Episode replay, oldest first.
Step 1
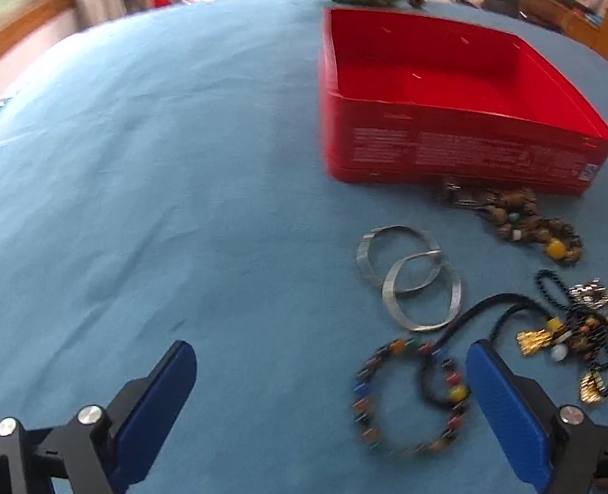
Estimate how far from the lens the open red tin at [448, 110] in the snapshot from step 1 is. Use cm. roughly 18.7 cm
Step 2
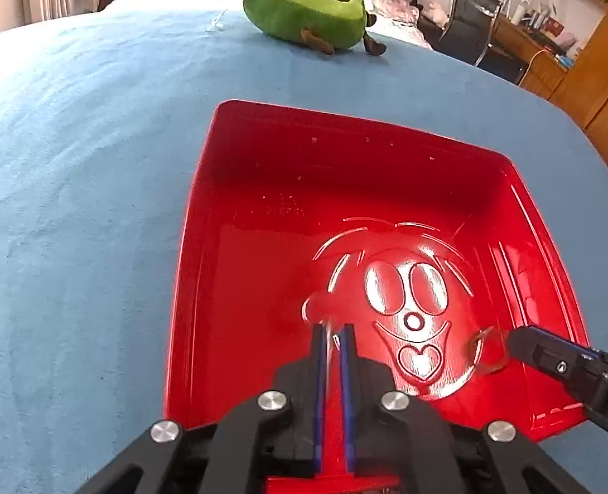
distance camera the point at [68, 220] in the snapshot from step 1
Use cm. roughly 23.4 cm
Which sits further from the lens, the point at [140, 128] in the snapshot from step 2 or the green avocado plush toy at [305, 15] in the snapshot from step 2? the green avocado plush toy at [305, 15] in the snapshot from step 2
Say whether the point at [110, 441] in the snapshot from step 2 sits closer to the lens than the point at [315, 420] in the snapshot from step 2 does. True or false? false
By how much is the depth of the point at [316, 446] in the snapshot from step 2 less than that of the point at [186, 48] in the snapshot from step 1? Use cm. 35.2 cm
